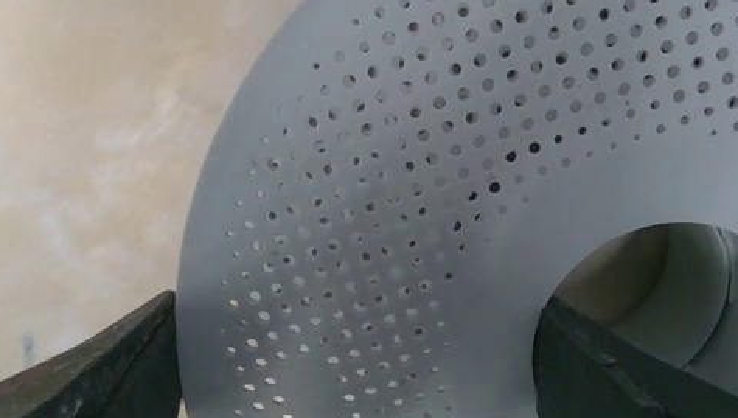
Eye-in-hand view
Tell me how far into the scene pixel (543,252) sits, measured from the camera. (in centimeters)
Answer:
12.8 centimeters
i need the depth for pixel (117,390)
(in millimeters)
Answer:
102 millimeters
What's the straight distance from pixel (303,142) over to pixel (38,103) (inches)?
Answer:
4.0 inches
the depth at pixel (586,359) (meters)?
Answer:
0.108 meters
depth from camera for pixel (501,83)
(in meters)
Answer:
0.120 meters
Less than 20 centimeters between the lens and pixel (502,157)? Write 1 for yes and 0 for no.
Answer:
1
